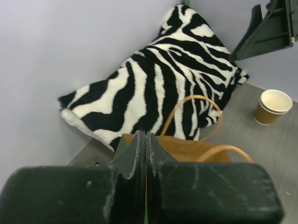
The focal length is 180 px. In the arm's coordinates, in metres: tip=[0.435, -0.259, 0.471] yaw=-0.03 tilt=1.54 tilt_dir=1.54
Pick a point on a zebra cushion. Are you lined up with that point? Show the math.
Zebra cushion: pixel (153, 79)
Spot straight below the gripper: (166, 219)
Error right in the image ≈ -0.005 m
Error up in the image ≈ 0.307 m
Image right, in the arm's axes = (cos(yaw), sin(yaw)) = (cos(-0.03), sin(-0.03)) = (1.000, -0.030)
Image up, in the arm's axes = (-sin(yaw), cos(yaw)) = (0.030, 1.000)
Move = error right * image right + error up * image up = -0.005 * (1.000, -0.030) + 0.307 * (0.030, 1.000) = (0.004, 0.307) m
New position = tip + move = (0.435, -0.259) + (0.004, 0.307) = (0.439, 0.048) m
Distance to move = sqrt(0.004^2 + 0.307^2) = 0.307 m
Lined up (within 0.02 m)? 0.307 >= 0.02, so no
